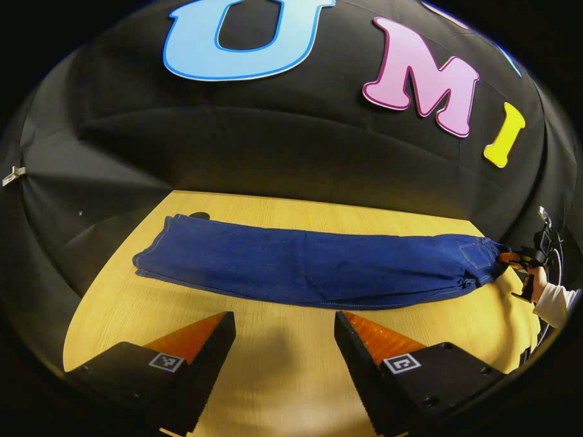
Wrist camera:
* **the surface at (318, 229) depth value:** 48.7 centimeters.
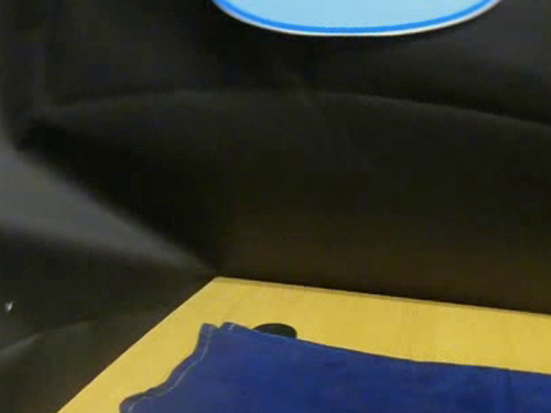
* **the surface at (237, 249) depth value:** 57.1 centimeters.
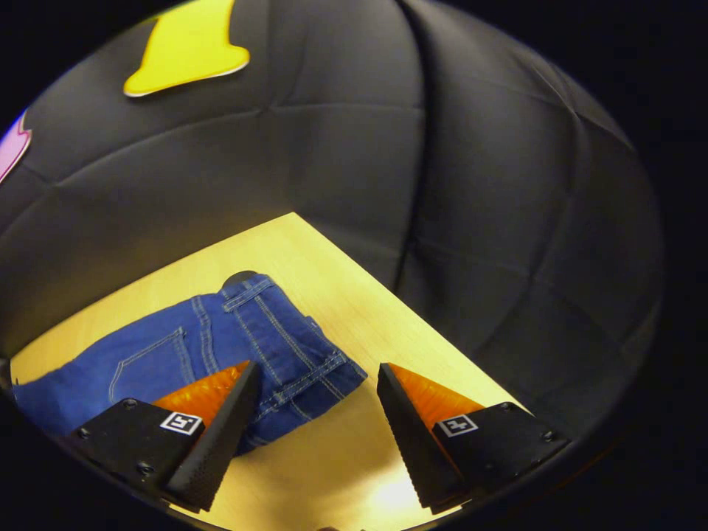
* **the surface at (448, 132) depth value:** 36.4 centimeters.
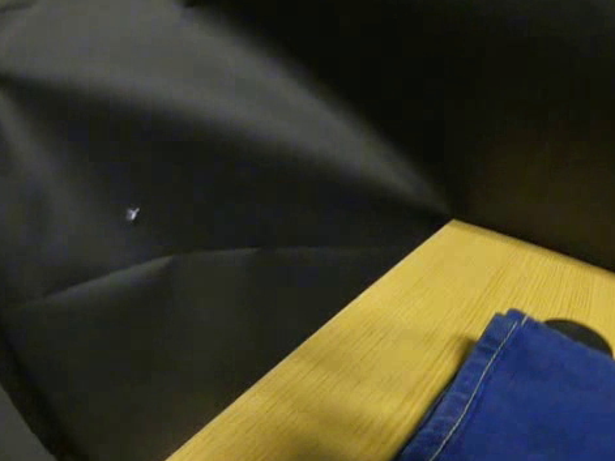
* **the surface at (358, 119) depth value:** 34.1 centimeters.
